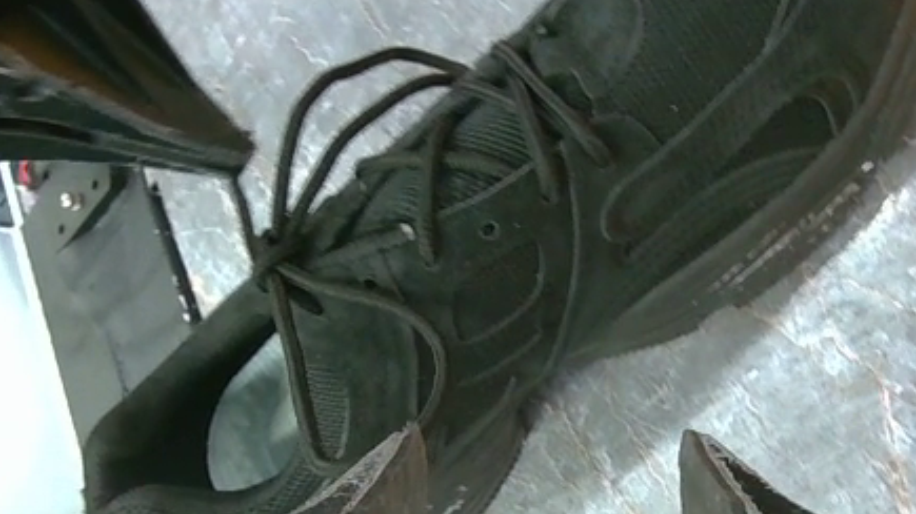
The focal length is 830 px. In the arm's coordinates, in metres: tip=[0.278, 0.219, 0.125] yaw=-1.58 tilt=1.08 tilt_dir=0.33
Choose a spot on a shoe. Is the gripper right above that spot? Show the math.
Shoe: at (643, 156)
Where the gripper would land: (755, 449)
Error right in the image ≈ 0.000 m
Error up in the image ≈ 0.068 m
Image right, in the arm's axes = (cos(yaw), sin(yaw)) = (cos(-1.58), sin(-1.58)) = (-0.009, -1.000)
Image up, in the arm's axes = (-sin(yaw), cos(yaw)) = (1.000, -0.009)
Move = error right · image right + error up · image up = 0.000 · (-0.009, -1.000) + 0.068 · (1.000, -0.009) = (0.068, -0.001) m
Goal = tip + move = (0.278, 0.219) + (0.068, -0.001) = (0.346, 0.218) m
Length of the move = √(0.068² + (-0.001)²) = 0.068 m
Lined up (within 0.02 m)? 0.068 ≥ 0.02, so no
